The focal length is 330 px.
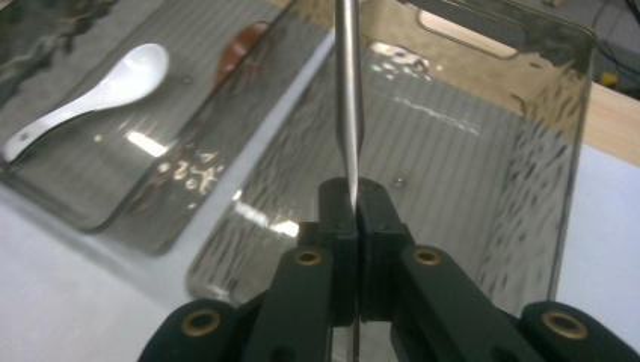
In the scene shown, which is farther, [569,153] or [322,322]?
[569,153]

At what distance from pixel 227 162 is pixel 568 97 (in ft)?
0.771

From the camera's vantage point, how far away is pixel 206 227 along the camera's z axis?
23.0 centimetres

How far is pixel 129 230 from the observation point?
169 millimetres

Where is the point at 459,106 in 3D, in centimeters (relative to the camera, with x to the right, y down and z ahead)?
(12.1, -6.5, 28.2)

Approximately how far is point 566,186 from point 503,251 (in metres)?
0.056

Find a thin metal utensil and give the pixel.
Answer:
(347, 91)

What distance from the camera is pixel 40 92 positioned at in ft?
0.800

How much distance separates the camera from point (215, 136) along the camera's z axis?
0.204 metres

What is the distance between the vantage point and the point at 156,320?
20.6 centimetres

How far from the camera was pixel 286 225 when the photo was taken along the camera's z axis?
0.231 m

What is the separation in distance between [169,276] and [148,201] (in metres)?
0.070

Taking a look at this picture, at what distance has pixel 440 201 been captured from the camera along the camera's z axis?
0.812 feet

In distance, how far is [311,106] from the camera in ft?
0.689

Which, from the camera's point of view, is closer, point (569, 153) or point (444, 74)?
point (569, 153)

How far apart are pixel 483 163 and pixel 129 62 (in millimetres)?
290

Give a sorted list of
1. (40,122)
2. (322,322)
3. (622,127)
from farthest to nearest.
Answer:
(622,127) → (40,122) → (322,322)

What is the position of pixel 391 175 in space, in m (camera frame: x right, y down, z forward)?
(0.056, -0.004, 0.253)
